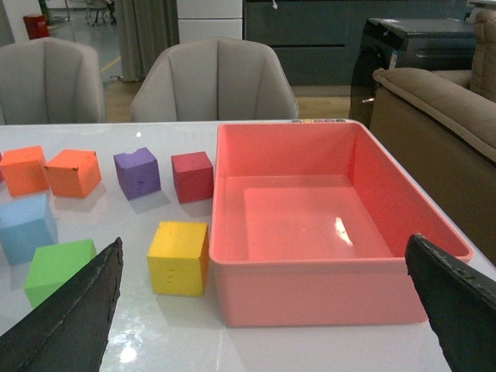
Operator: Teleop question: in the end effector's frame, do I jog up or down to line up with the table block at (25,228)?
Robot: down
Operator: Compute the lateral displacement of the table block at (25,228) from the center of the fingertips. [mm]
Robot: 262 left
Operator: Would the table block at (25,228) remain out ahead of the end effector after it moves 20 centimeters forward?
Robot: Yes.
